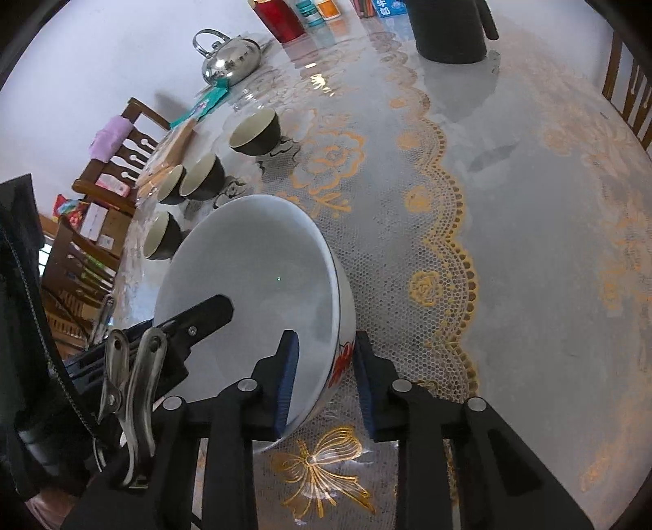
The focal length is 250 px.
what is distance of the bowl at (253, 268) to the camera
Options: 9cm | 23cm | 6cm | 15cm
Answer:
15cm
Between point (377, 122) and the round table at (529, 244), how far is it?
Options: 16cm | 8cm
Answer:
16cm
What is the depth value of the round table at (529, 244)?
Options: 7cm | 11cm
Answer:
11cm
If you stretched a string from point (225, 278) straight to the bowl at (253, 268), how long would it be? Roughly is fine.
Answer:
2cm
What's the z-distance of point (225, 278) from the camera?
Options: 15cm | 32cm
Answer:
15cm
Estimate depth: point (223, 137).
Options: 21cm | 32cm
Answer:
32cm
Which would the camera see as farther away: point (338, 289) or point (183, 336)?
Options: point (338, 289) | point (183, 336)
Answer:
point (183, 336)
